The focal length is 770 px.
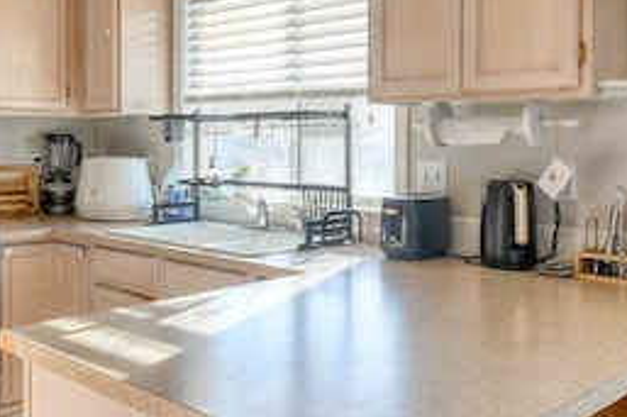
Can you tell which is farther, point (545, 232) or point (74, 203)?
point (74, 203)

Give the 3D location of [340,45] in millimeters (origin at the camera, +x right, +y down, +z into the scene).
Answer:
(97, -648, 3029)

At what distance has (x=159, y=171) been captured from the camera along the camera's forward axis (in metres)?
3.74

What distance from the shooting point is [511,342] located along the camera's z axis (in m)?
1.62

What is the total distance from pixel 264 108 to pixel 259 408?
2294 mm

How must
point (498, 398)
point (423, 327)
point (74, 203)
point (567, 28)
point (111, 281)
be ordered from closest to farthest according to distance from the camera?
point (498, 398) → point (423, 327) → point (567, 28) → point (111, 281) → point (74, 203)

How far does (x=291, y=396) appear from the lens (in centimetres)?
123

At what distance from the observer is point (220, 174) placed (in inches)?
139

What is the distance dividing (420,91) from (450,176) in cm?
43

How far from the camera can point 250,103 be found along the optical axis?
3.39m

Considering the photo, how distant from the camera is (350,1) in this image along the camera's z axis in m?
2.97

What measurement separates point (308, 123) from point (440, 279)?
1111mm

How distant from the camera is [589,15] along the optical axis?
2020 millimetres

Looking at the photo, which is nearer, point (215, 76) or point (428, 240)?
point (428, 240)

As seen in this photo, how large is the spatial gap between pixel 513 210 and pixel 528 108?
303mm

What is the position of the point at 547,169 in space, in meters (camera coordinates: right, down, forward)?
(0.66, -0.12, 2.35)

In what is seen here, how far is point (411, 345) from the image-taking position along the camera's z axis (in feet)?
5.15

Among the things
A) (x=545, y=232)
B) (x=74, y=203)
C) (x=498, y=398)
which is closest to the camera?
(x=498, y=398)

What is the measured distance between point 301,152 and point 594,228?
1214mm

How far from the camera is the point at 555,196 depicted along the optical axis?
2.33 metres

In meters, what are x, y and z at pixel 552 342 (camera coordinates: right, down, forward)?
(0.45, 0.25, 1.63)

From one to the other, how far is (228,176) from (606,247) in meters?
1.69
